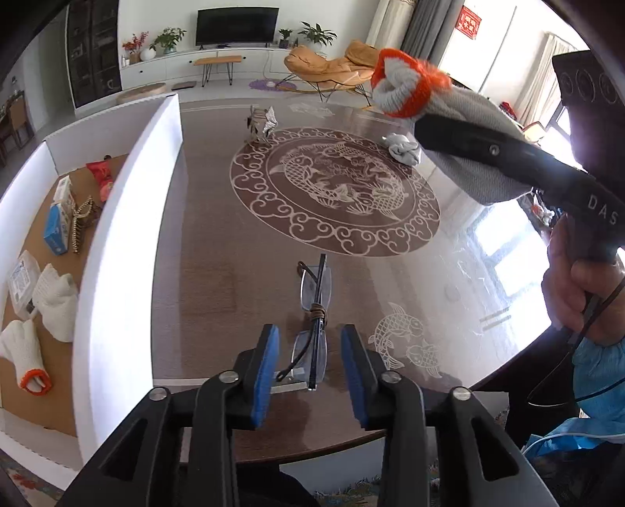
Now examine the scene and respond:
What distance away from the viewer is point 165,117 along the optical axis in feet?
0.76

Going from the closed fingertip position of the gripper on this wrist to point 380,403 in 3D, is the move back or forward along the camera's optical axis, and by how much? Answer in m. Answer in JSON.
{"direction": "back", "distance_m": 0.060}

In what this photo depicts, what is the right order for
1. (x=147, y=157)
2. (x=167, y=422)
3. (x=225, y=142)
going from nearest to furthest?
1. (x=167, y=422)
2. (x=147, y=157)
3. (x=225, y=142)

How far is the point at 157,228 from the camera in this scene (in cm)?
23.6

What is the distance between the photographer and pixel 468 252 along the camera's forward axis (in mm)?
328

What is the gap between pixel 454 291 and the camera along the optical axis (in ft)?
0.92

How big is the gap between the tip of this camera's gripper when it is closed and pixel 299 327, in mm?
92

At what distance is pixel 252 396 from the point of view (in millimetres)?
72

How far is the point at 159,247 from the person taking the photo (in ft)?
0.77

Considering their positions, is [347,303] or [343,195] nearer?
[347,303]

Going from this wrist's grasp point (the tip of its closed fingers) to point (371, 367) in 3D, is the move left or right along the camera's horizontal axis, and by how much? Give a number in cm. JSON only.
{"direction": "right", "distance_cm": 2.5}

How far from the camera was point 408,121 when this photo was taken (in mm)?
85

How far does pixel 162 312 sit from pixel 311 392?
15.8cm

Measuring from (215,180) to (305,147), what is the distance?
0.579ft

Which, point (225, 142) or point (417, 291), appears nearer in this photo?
point (417, 291)

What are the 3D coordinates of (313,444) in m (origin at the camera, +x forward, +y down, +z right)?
(0.165, 0.149, 0.007)

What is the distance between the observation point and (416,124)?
8.2 cm

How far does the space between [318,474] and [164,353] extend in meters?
0.17

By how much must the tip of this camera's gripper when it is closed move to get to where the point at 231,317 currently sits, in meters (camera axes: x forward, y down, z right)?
(0.082, 0.009, -0.069)

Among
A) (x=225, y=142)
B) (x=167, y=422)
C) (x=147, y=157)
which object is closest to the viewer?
(x=167, y=422)

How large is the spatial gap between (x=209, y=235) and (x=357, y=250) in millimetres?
173

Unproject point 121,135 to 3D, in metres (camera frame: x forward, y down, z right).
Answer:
(0.274, -0.234, -0.321)

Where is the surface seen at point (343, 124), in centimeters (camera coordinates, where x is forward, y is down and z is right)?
(47.8, -33.9, 8.7)

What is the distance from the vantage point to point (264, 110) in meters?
0.31

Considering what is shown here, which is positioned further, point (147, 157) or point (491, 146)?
point (147, 157)

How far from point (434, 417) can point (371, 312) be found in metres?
0.18

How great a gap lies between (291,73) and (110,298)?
2.89 metres
